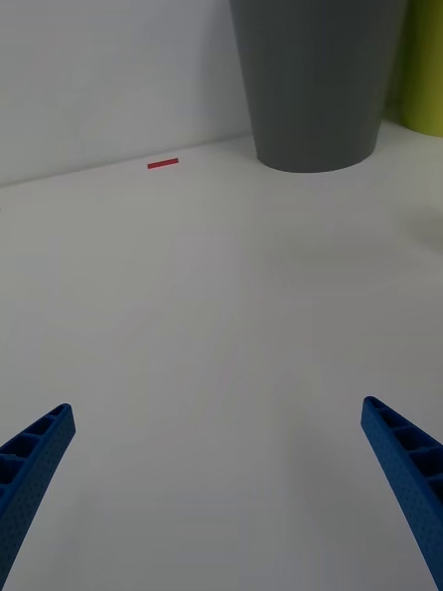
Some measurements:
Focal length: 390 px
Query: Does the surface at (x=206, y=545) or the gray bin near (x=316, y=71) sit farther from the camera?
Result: The gray bin near (x=316, y=71)
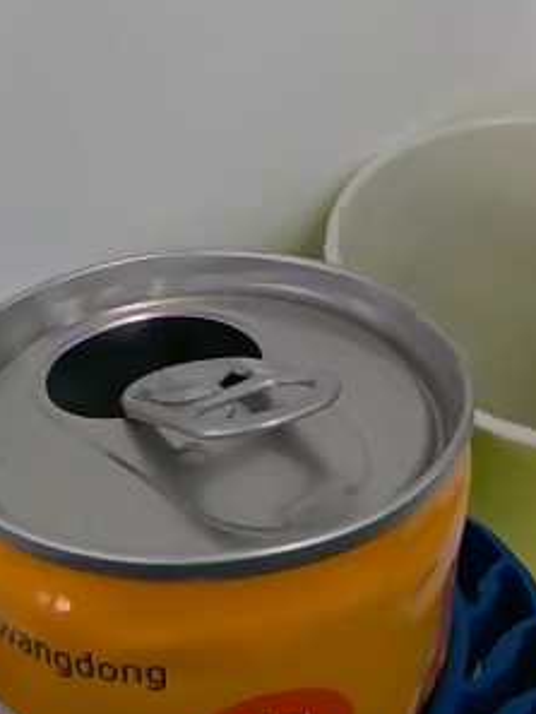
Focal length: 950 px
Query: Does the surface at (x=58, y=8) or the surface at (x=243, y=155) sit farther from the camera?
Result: The surface at (x=243, y=155)
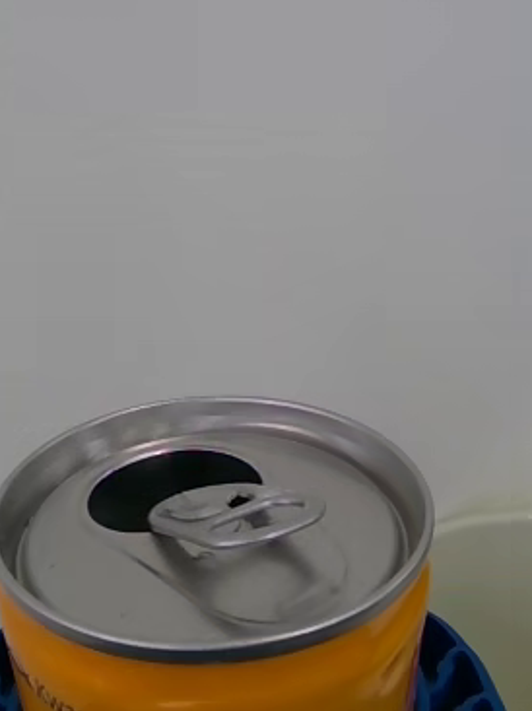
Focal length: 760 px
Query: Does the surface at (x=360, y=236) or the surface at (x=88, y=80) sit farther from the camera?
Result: The surface at (x=360, y=236)
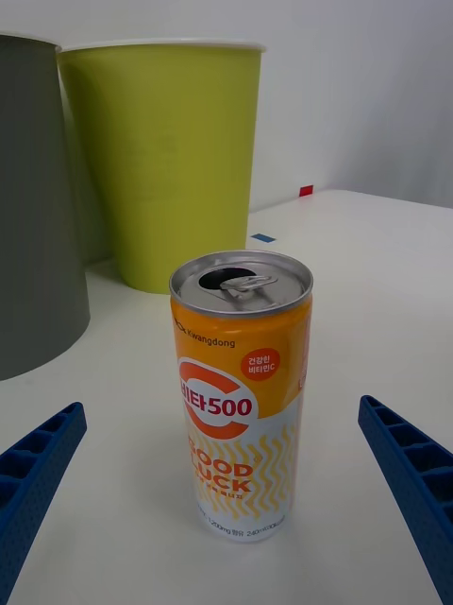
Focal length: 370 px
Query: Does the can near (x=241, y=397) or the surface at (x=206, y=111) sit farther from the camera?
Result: The surface at (x=206, y=111)
